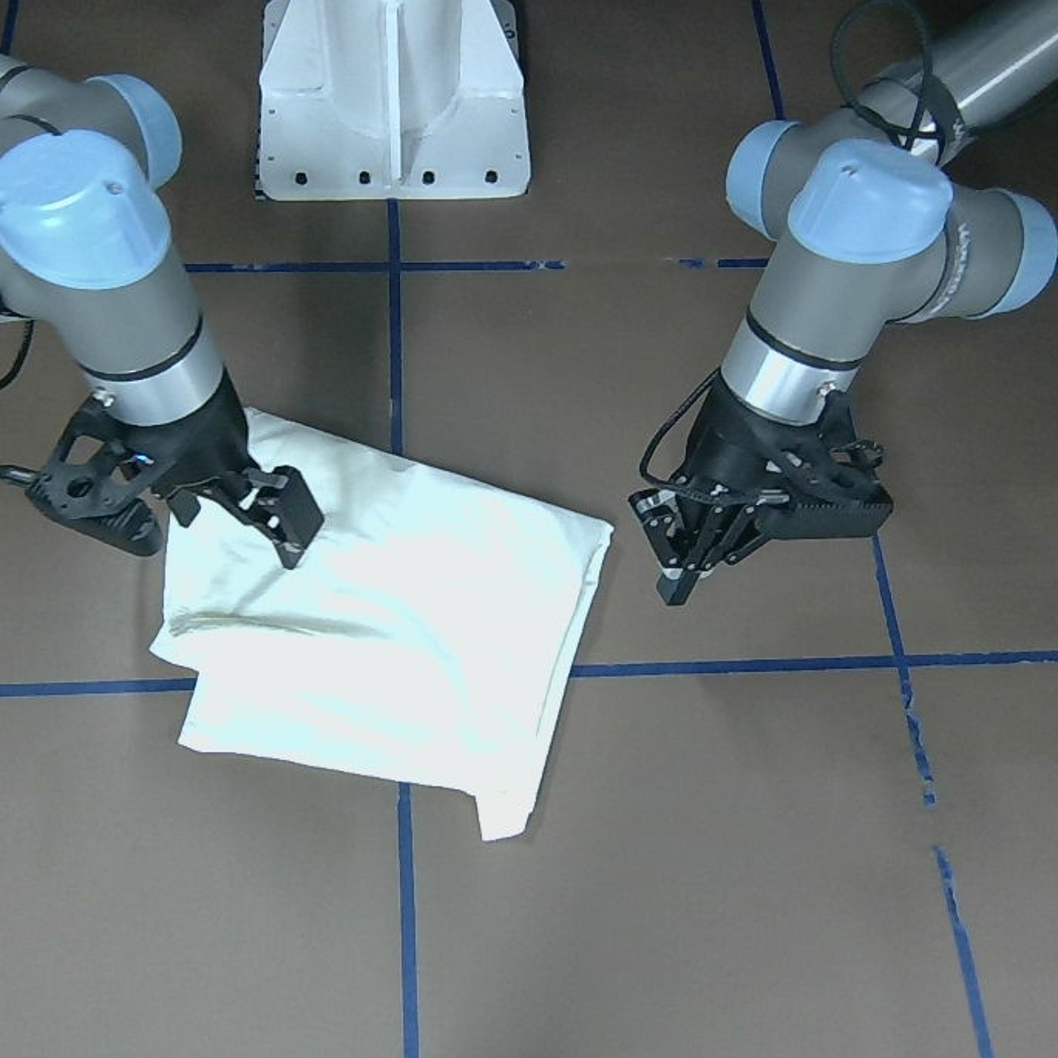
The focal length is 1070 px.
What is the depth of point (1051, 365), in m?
0.983
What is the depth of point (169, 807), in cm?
78.4
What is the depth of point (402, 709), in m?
0.805
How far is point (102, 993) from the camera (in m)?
0.731
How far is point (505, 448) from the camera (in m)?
0.921
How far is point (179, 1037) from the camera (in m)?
0.723
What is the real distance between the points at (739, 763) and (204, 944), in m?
0.414
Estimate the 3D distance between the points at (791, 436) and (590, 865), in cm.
34.8
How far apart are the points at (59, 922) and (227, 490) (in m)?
0.334
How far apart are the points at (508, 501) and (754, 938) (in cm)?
37.6
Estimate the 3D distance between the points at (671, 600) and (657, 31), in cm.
69.5
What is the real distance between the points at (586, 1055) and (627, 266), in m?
0.679
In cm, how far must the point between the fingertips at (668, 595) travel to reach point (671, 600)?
1.5
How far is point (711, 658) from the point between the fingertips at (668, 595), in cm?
9.5
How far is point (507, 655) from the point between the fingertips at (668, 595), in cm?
13.0
